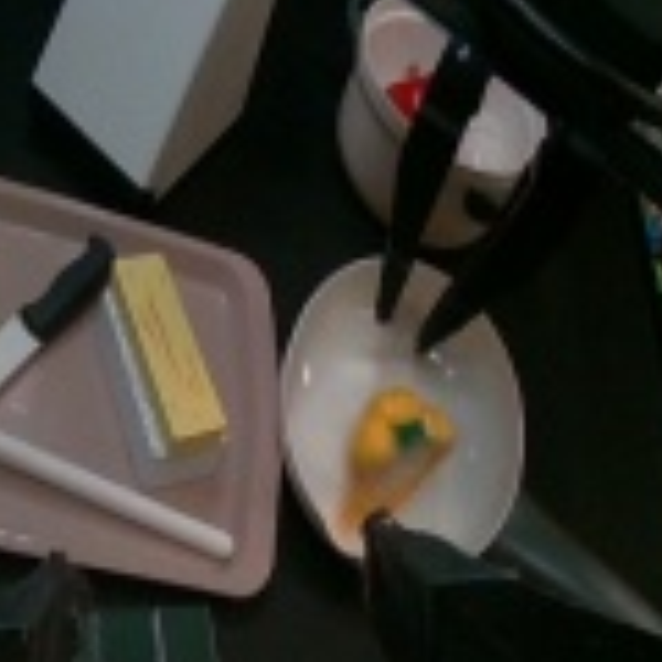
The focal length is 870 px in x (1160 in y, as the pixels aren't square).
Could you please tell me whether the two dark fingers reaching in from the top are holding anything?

No, there is nothing held between the two dark fingers.

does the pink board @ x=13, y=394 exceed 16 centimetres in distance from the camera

Yes

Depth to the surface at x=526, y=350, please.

~52.2 centimetres

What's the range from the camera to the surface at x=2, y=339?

~36.4 centimetres

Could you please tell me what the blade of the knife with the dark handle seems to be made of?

It seems to be metal.

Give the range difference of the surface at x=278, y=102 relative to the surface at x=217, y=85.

~8.5 centimetres

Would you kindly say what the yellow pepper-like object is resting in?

The yellow pepper-like object is in the white oval pan.

